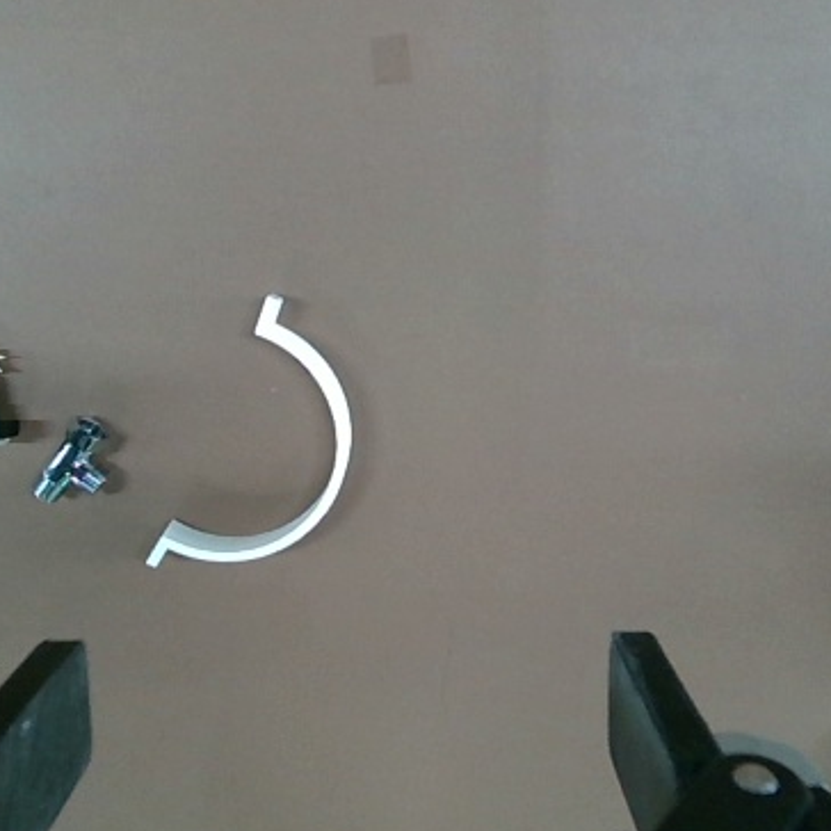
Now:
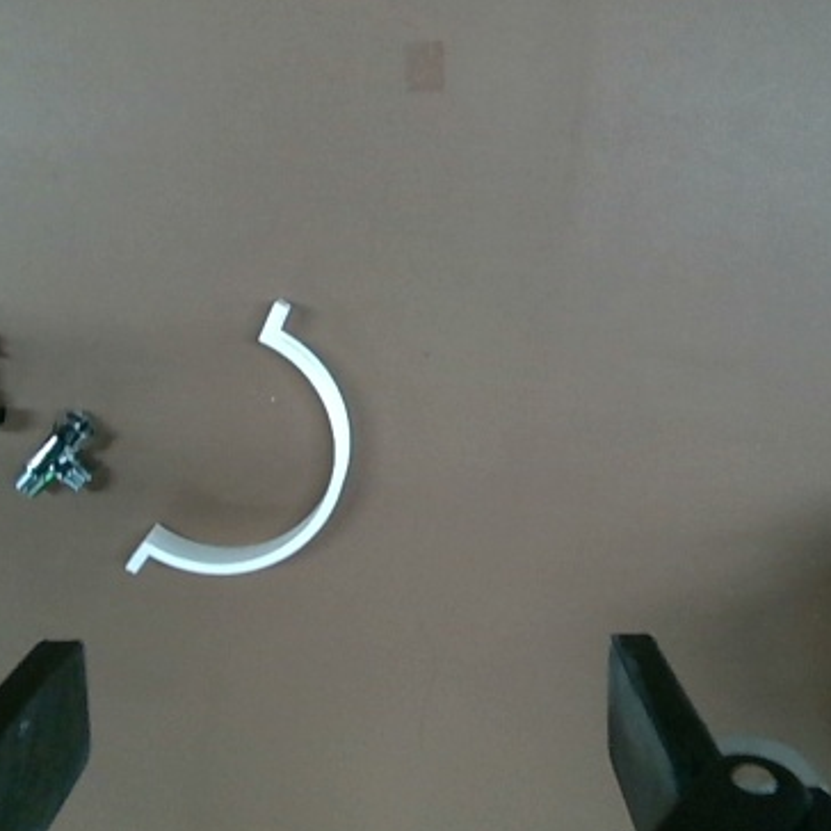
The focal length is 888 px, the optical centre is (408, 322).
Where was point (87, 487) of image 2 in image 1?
[103, 489]
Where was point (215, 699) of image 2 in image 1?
[243, 684]
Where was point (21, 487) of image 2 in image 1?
[40, 494]
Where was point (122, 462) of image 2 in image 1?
[134, 462]
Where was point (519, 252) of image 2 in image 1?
[497, 229]
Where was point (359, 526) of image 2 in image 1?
[366, 505]
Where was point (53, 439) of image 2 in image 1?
[67, 446]
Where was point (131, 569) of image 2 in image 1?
[151, 563]
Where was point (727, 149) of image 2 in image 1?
[688, 113]
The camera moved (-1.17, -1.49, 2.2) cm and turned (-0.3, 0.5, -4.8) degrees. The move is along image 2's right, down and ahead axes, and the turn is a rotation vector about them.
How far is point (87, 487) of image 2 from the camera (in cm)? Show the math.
Same point in image 1: (103, 489)
Lens distortion: small
Without the rotation = (103, 489) rotated by (0.3, -0.5, 4.8) degrees = (82, 458)
Shift in y = 458 - 487 = -29 px
Pixels from centre = 458 - 322 = 136 px
Depth = (focal length * move down - pixels from centre * move ahead) / shift = (888 * (-1.49) - 136 * 2.2) / (-29) = (-1323.12 - 299.2) / (-29) = -1622.32 / (-29) = 55.9 cm
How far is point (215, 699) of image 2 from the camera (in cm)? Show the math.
Same point in image 1: (243, 684)
Lens distortion: small
Without the rotation = (243, 684) rotated by (0.3, -0.5, 4.8) degrees = (206, 664)
Shift in y = 664 - 699 = -35 px
Pixels from centre = 664 - 322 = 342 px
Depth = (focal length * move down - pixels from centre * move ahead) / shift = (888 * (-1.49) - 342 * 2.2) / (-35) = (-1323.12 - 752.4) / (-35) = -2075.52 / (-35) = 59.3 cm
